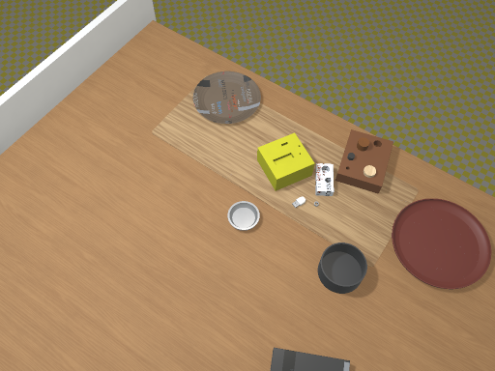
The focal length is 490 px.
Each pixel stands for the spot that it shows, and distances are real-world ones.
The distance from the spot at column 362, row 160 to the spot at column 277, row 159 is 18.8 centimeters.
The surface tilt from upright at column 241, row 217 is 90 deg.
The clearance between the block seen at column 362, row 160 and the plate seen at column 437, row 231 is 6.2 centimeters.
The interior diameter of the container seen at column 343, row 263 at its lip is 8.6 centimeters.
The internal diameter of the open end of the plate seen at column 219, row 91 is 16.4 centimeters.
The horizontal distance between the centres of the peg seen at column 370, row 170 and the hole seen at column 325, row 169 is 9.4 centimeters.
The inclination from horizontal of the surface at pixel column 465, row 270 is 1 deg.
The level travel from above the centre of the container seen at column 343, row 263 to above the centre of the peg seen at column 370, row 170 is 23.1 centimeters.
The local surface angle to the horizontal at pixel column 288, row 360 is 0 deg.
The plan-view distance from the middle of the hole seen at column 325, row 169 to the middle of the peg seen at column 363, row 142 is 10.0 centimeters.
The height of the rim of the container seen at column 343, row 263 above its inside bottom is 4.1 centimeters.
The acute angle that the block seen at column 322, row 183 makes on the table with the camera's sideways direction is 86 deg.
